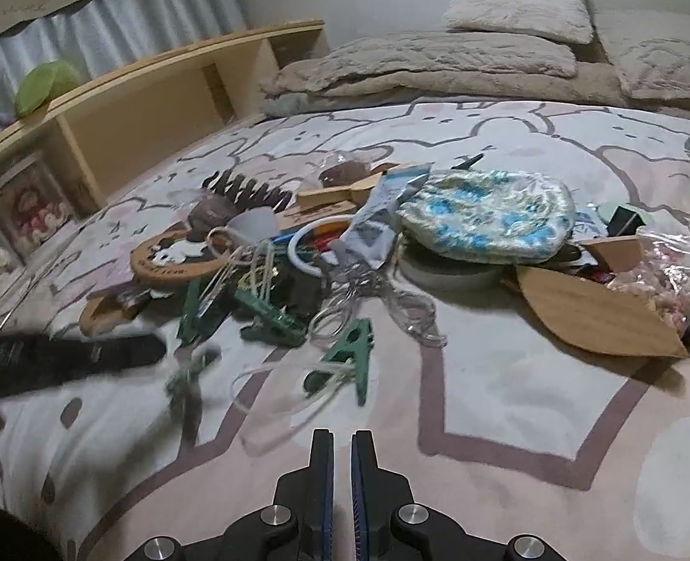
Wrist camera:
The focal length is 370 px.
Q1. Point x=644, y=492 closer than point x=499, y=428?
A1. yes

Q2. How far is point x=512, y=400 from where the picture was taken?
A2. 14.5 centimeters

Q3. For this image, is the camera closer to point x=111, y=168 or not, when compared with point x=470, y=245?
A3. no

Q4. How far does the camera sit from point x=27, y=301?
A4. 45.2 centimeters

